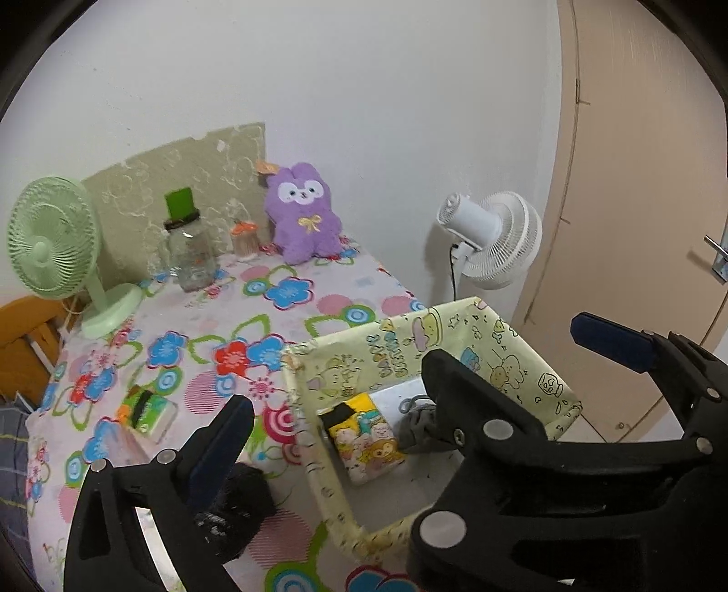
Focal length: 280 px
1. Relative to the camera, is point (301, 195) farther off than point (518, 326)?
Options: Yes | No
No
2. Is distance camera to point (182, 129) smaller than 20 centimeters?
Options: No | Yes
No
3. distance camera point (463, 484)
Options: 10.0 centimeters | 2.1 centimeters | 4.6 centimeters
4.6 centimeters
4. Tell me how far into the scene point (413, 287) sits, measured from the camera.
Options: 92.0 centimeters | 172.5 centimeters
92.0 centimeters
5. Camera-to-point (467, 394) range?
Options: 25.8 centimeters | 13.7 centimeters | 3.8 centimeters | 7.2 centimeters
7.2 centimeters
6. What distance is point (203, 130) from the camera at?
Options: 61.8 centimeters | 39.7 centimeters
39.7 centimeters
